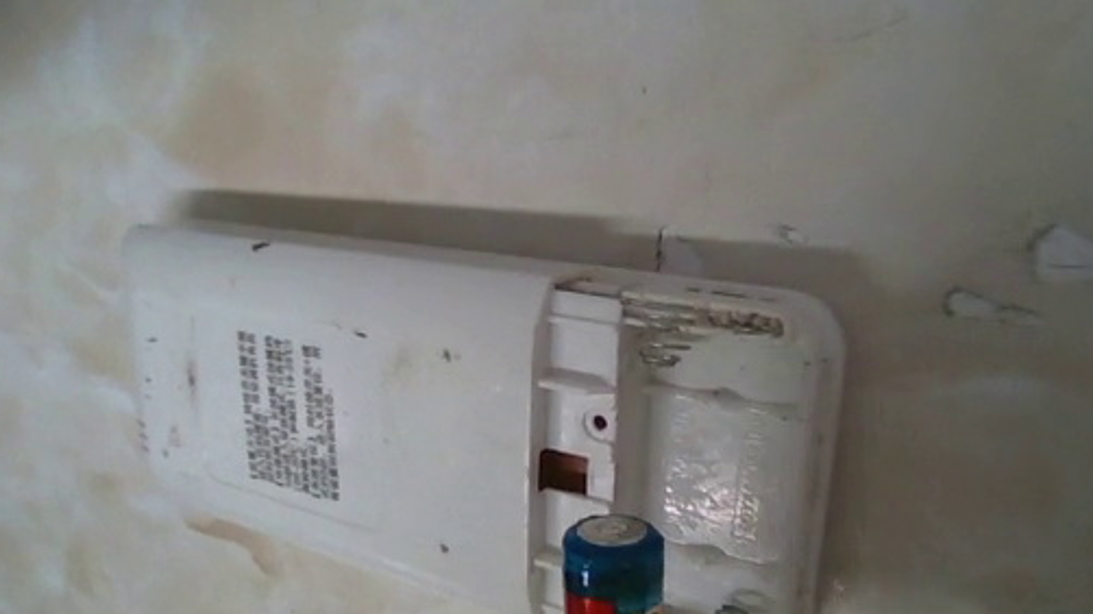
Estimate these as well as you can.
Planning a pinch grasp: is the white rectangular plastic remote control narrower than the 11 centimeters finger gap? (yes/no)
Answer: yes
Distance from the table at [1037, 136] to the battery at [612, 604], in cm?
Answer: 6.9 centimeters
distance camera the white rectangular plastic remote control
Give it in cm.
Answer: 13.0 centimeters
